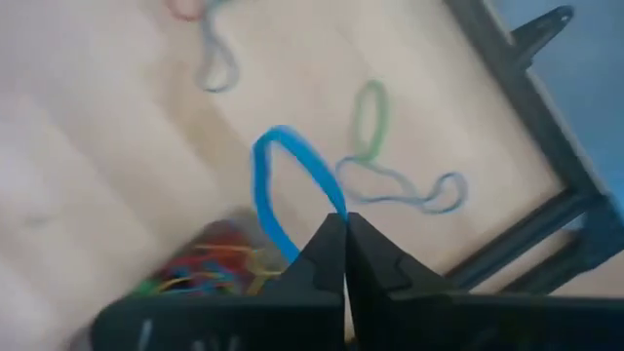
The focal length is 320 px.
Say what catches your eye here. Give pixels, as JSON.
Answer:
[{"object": "blue rubber band", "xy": [276, 185]}]

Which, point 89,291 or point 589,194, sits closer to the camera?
point 589,194

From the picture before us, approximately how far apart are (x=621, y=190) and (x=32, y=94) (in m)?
0.59

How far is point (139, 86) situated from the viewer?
30.6cm

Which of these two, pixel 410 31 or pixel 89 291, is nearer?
pixel 410 31

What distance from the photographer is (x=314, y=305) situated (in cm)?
3.3

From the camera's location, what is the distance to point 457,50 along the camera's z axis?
0.30 metres

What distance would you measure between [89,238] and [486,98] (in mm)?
430

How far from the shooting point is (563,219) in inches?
12.33

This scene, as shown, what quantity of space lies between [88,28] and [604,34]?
1.597ft

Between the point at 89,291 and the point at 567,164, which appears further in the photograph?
the point at 89,291

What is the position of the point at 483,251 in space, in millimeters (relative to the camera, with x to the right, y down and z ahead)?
(182, 81, 329)

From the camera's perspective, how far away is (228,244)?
0.32 m

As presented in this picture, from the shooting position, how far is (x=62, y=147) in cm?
31.4

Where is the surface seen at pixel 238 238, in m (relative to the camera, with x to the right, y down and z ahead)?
(-0.075, 0.067, 0.325)

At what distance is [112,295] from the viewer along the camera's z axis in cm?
33.7

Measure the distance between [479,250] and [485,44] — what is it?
0.677 ft

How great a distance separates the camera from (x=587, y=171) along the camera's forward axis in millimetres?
302
